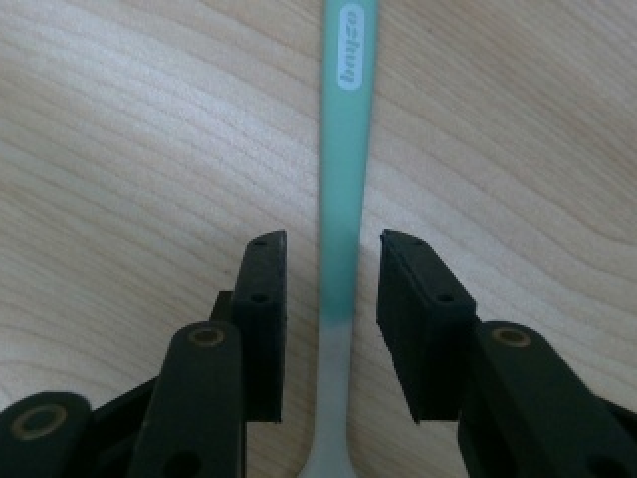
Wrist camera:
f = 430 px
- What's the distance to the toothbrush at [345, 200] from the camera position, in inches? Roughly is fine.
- 5 in
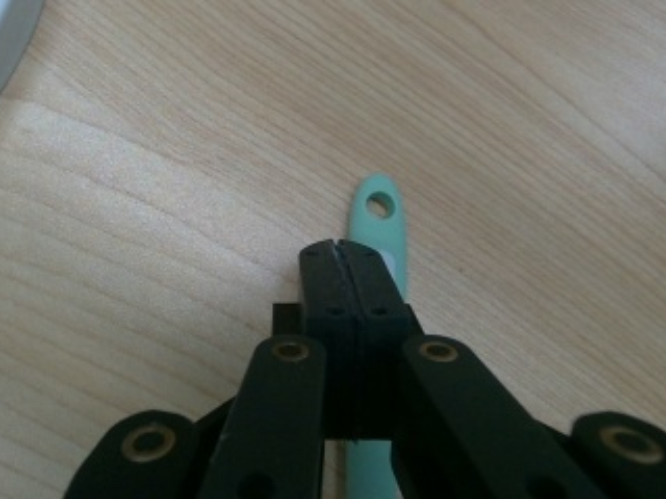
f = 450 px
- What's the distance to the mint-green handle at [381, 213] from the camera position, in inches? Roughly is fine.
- 5 in
